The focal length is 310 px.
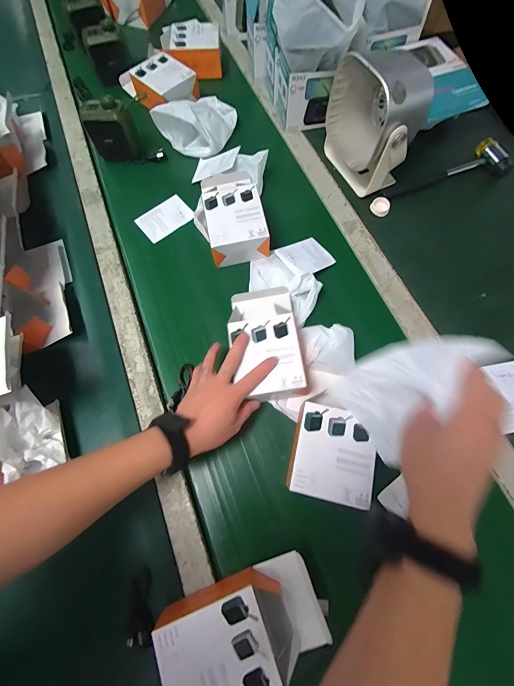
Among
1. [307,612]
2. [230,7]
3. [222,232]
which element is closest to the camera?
[307,612]

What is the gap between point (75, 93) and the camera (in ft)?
2.343

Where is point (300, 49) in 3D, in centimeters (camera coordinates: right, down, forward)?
(7.5, -49.9, 52.4)

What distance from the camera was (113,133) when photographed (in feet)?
1.947

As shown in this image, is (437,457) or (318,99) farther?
(318,99)

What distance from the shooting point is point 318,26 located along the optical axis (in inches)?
18.94

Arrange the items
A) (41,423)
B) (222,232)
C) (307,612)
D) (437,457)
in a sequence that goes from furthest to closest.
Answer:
(222,232), (41,423), (307,612), (437,457)

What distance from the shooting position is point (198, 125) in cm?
58.7

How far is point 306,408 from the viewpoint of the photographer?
40.6cm

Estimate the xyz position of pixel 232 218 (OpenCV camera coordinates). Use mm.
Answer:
(-41, -206, 510)

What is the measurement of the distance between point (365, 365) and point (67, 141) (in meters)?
0.761

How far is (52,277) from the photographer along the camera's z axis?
54.2 cm

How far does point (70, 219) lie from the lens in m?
0.592

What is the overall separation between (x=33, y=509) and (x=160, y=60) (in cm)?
85.8

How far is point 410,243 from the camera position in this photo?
1.886 ft

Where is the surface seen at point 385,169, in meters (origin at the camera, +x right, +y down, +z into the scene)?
(0.228, -0.308, 0.547)

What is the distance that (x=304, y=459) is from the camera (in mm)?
384

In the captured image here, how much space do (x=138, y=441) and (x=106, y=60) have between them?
0.831m

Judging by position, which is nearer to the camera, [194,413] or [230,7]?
[194,413]

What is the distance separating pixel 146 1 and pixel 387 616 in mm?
1253

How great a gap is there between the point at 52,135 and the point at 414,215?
2.556 feet

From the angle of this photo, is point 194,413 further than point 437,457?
Yes

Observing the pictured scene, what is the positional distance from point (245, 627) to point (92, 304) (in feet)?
1.619
